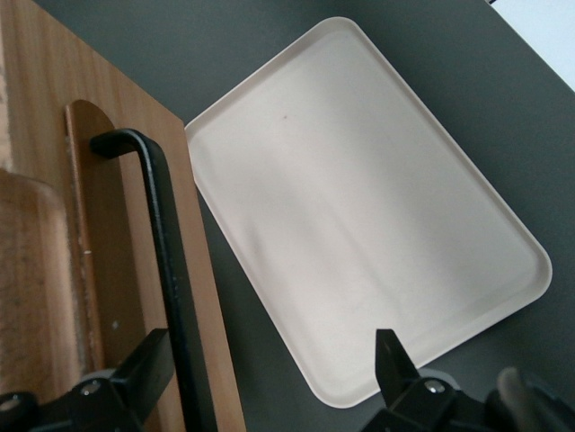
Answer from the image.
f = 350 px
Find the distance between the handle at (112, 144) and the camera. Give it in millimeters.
155mm
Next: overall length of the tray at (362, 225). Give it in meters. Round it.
0.39m
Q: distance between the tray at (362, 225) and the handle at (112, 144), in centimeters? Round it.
28cm
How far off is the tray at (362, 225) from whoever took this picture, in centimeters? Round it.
38cm
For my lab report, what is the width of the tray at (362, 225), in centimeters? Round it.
27cm
